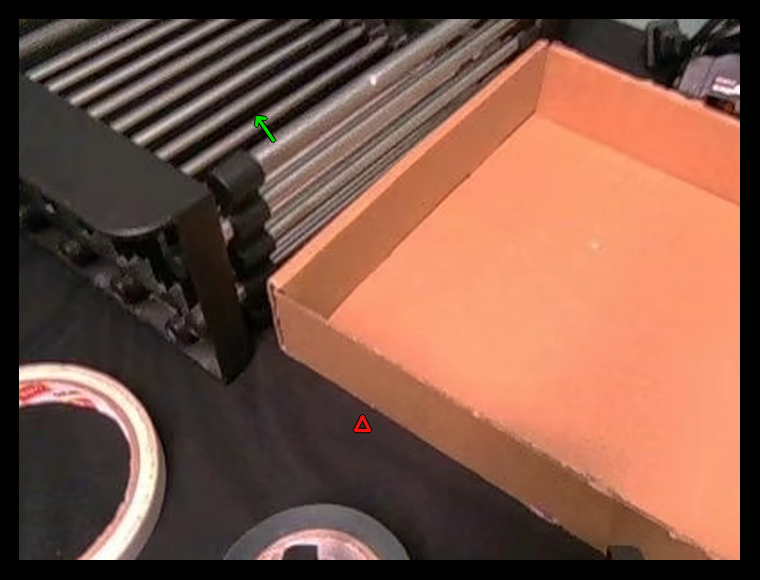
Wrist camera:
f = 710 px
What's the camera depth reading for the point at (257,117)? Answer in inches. 14.6
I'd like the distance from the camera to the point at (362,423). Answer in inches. 10.2
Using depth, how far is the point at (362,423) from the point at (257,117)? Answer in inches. 7.2
